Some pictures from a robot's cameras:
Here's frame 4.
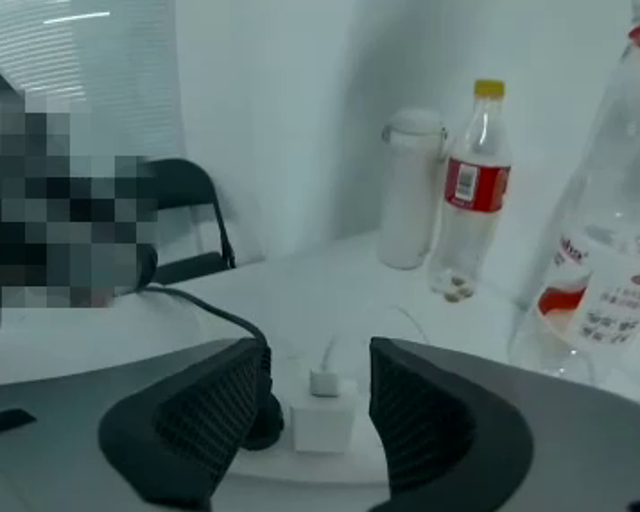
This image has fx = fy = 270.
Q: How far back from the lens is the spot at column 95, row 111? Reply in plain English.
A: Maybe 73.4 cm.
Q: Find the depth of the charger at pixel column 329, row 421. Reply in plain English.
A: About 15.7 cm from the camera.
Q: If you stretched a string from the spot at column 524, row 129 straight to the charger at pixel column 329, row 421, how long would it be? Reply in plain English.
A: About 30.7 cm.
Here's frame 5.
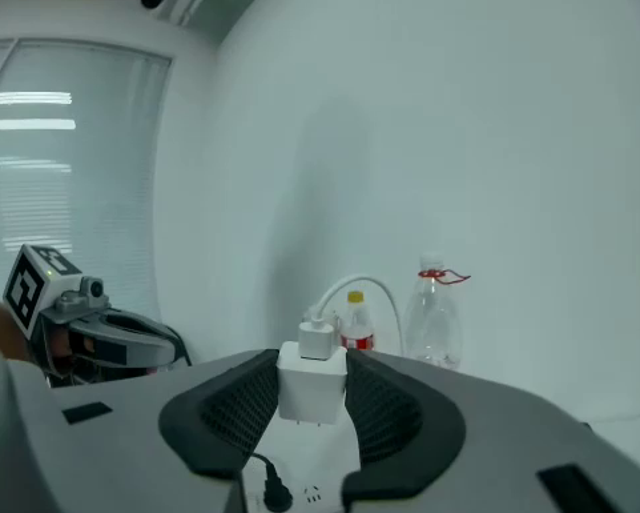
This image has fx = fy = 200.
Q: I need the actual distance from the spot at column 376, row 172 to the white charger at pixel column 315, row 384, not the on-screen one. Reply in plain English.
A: About 36.2 cm apart.
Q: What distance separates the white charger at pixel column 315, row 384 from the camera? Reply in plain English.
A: 10.0 cm, roughly.
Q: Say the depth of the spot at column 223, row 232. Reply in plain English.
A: Approximately 79.5 cm.
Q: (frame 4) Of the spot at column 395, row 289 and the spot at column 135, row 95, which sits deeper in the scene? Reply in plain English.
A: I'd go with the spot at column 135, row 95.
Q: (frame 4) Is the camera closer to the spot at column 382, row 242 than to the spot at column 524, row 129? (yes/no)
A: No.
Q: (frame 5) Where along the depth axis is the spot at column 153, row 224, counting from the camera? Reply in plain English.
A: 86.4 cm, roughly.
